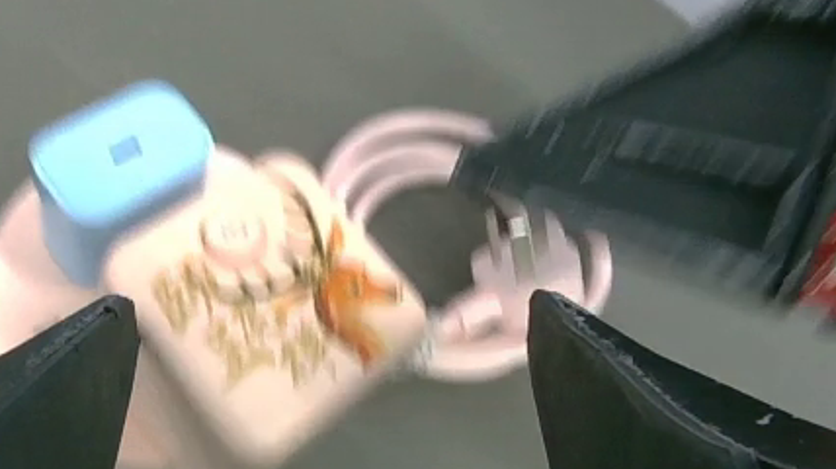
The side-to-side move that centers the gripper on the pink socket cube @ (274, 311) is 1.1 centimetres left.
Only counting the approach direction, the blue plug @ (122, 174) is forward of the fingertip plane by 4.4 centimetres.
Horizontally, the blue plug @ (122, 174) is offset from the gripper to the left.
